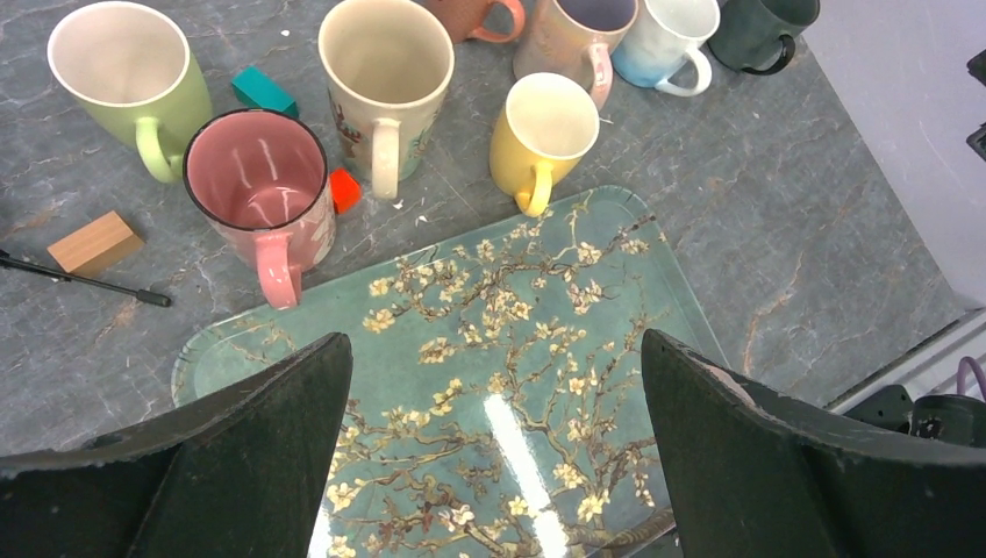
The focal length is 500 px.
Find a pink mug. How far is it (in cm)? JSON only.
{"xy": [262, 186], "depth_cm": 41.7}
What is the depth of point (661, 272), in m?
0.510
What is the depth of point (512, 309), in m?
0.458
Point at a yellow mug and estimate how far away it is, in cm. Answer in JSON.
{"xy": [544, 122], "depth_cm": 45.5}
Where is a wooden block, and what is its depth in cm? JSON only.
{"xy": [95, 242], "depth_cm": 36.9}
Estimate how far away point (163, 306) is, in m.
0.387
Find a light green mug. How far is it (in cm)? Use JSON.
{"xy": [122, 70], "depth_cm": 35.6}
